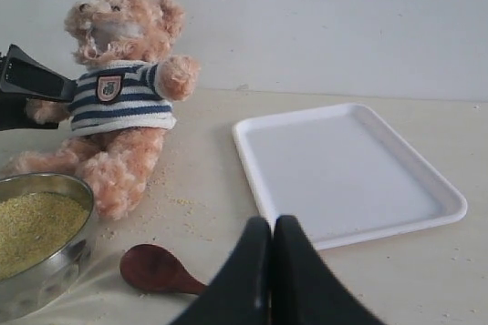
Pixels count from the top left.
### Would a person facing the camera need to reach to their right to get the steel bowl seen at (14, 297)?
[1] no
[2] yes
2

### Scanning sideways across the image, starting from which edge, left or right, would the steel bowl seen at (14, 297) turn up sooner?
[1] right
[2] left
2

